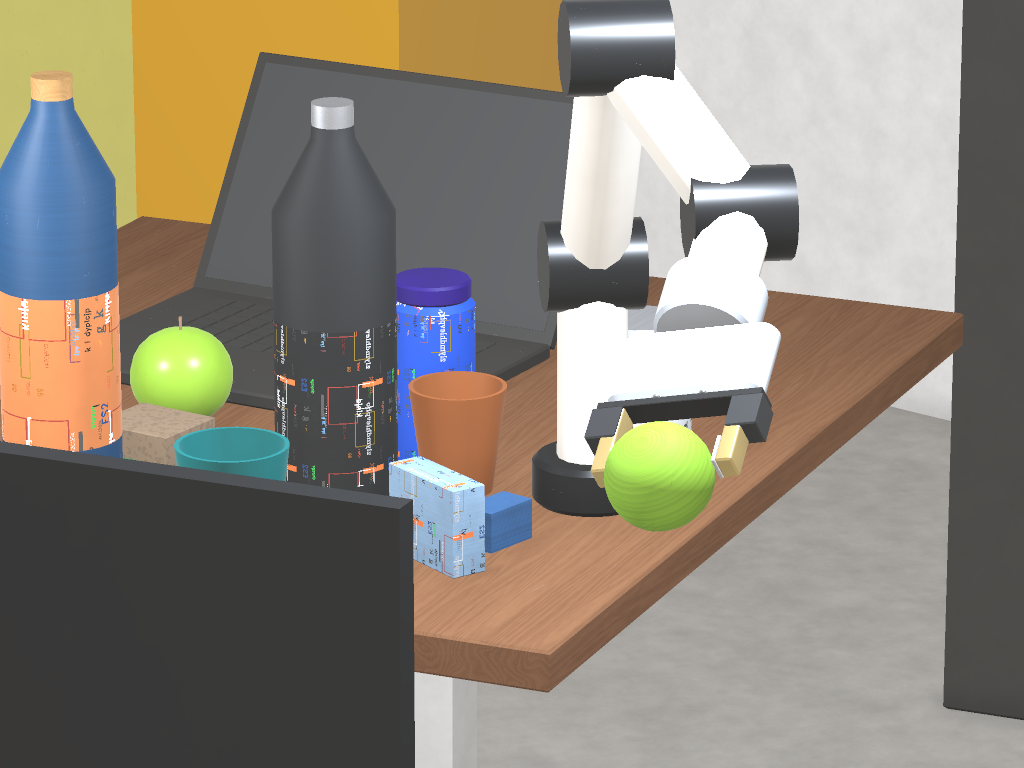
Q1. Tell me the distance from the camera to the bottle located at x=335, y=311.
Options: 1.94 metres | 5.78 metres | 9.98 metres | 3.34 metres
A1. 3.34 metres

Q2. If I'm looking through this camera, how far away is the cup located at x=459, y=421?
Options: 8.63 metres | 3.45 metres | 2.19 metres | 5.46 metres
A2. 3.45 metres

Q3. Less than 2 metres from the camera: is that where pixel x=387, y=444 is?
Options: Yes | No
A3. No

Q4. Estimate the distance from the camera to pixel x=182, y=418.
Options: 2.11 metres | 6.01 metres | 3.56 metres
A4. 3.56 metres

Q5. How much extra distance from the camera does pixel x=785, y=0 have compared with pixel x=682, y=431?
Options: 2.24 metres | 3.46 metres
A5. 3.46 metres

